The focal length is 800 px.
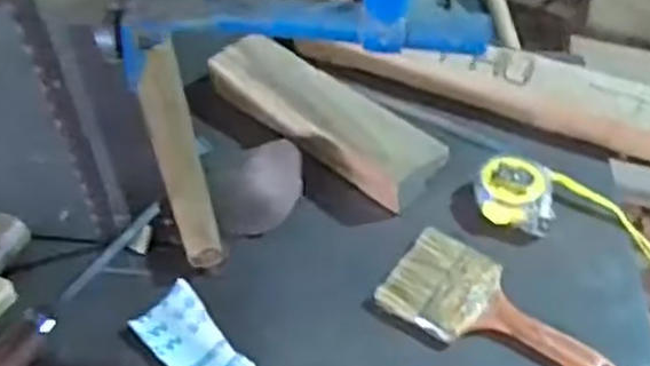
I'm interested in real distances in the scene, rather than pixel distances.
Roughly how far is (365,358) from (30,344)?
240mm

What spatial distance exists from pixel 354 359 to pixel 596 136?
0.360 meters

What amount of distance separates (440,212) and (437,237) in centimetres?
4.1

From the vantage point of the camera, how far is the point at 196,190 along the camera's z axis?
66.6cm

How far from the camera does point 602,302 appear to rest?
0.651 metres

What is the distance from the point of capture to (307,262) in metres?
0.655

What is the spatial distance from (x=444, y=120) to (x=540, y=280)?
20.1 cm

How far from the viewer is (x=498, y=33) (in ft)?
4.138

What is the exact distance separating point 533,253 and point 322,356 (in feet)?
0.702

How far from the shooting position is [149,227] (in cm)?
65.7

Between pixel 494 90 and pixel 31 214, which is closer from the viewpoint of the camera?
pixel 31 214

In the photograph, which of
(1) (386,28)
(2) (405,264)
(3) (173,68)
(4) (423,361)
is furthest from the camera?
(3) (173,68)

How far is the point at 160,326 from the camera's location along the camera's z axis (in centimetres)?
60.2

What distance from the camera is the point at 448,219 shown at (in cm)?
70.0

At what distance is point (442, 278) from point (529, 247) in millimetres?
98

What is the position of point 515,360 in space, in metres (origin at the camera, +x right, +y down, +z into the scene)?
(0.144, 0.134, 0.601)

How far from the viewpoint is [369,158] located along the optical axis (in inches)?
26.74

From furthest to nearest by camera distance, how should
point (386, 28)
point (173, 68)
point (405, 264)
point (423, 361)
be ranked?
point (173, 68), point (405, 264), point (423, 361), point (386, 28)

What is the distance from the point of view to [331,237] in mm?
671

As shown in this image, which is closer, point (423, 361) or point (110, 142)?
point (423, 361)

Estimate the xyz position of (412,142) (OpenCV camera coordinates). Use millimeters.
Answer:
(75, -35, 689)

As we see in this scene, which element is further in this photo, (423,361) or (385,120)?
(385,120)

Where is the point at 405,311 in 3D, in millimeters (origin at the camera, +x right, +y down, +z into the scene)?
(62, 100, 619)
